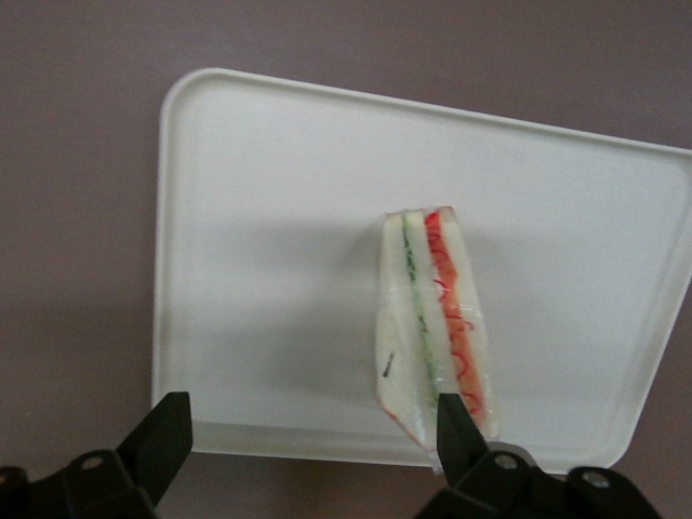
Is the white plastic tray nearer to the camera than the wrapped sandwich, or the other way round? the wrapped sandwich
